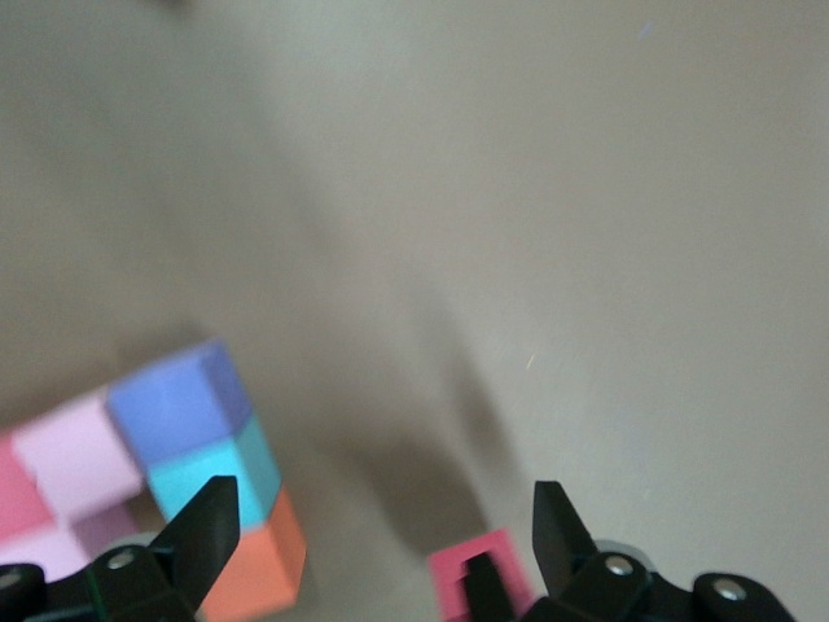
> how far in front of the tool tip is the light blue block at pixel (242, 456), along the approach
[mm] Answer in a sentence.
The approach depth from the fingertips to the light blue block at pixel (242, 456) is about 167 mm.
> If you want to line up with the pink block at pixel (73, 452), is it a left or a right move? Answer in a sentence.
To reach the pink block at pixel (73, 452), the hand has to go left.
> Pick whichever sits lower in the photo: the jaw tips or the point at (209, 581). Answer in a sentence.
In the photo, the point at (209, 581) appears lower than the jaw tips.
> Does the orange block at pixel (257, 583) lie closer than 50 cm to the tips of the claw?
Yes
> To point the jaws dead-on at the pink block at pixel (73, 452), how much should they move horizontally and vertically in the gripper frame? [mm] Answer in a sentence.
To center the pink block at pixel (73, 452) on the tool axis, the gripper moves 210 mm left and 38 mm down.
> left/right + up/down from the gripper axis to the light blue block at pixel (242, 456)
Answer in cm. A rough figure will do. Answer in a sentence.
Aligning the claw with the light blue block at pixel (242, 456) in the gripper's own frame takes 11 cm left and 5 cm down.
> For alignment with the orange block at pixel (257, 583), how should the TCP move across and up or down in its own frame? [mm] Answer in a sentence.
To line the gripper up with the orange block at pixel (257, 583) in its own frame, it should move 100 mm left and 134 mm down.
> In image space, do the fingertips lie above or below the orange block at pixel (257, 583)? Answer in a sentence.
In the camera image, the fingertips are above the orange block at pixel (257, 583).
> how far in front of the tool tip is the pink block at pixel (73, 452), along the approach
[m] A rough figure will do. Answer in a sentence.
Along the gripper's pointing direction, the pink block at pixel (73, 452) lies ahead of the fingertips by 0.15 m.
